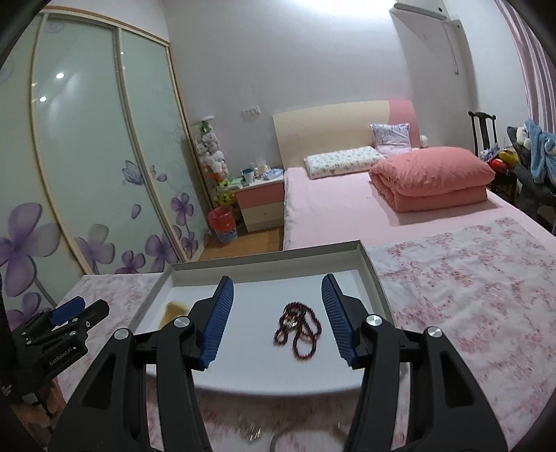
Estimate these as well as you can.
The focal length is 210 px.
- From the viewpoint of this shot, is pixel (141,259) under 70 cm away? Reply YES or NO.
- NO
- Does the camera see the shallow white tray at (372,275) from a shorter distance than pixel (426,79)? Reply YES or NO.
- YES
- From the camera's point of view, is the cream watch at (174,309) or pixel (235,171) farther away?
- Pixel (235,171) is the more distant one.
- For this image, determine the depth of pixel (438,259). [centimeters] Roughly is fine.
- Estimated at 25 cm.
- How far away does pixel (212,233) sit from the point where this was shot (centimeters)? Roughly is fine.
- It's roughly 220 cm from the lens.
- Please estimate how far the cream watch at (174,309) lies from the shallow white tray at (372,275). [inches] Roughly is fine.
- About 10 in apart.
